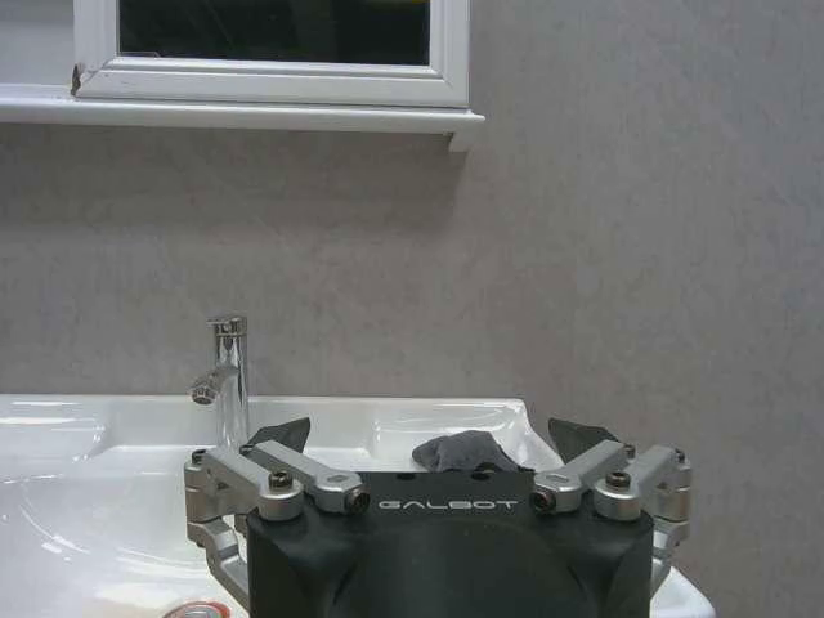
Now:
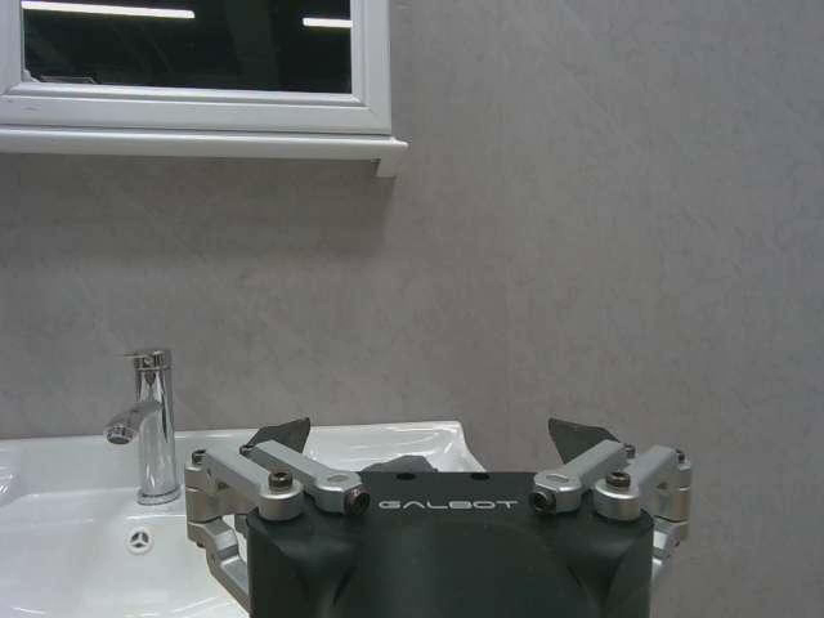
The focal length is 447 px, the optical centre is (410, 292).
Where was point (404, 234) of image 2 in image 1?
[474, 211]
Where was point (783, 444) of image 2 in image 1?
out of view
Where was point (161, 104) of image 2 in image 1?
[244, 76]
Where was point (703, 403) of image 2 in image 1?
[781, 395]
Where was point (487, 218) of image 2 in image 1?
[559, 195]
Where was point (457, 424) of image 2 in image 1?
[520, 402]
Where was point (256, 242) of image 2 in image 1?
[328, 215]
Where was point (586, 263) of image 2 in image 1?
[661, 244]
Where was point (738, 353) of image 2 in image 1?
out of view
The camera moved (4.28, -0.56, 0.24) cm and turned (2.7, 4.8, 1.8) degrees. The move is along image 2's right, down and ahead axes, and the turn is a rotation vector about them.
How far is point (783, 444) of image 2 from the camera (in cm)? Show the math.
Same point in image 1: out of view, so can't triangulate
Depth ≈ 72.6 cm
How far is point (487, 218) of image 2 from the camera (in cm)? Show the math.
Same point in image 1: (559, 195)
Lens distortion: small
Corrected for the turn = (559, 195) rotated by (-2.7, -4.8, -1.8) degrees = (515, 215)
Shift in x = 515 − 487 = 28 px
Pixels from centre = 515 − 410 = 105 px
Depth = (focal length × move right − pixels from centre × move ahead) ÷ shift = (447 × 4.28 − 105 × 0.24) ÷ 28 = (1913.16 − 25.2) ÷ 28 = 1887.96 ÷ 28 = 67.4 cm
